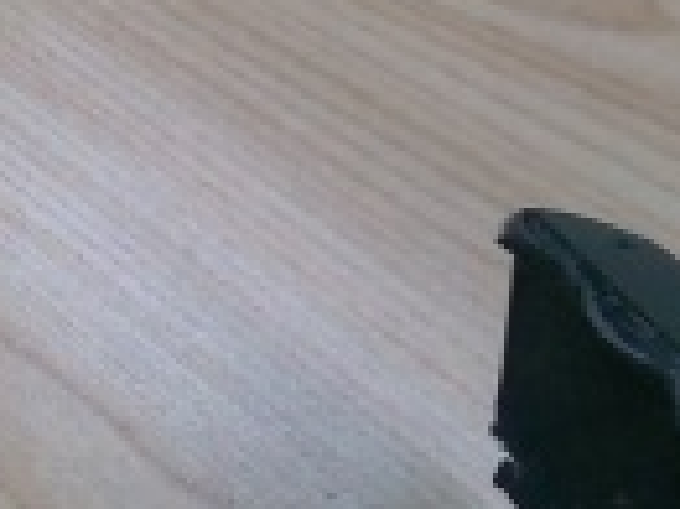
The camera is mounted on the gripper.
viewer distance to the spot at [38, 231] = 15.2 centimetres
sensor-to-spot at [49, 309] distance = 14.7 centimetres
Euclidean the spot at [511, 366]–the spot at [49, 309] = 6.8 centimetres
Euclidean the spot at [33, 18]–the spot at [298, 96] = 4.4 centimetres
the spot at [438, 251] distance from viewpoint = 15.3 centimetres
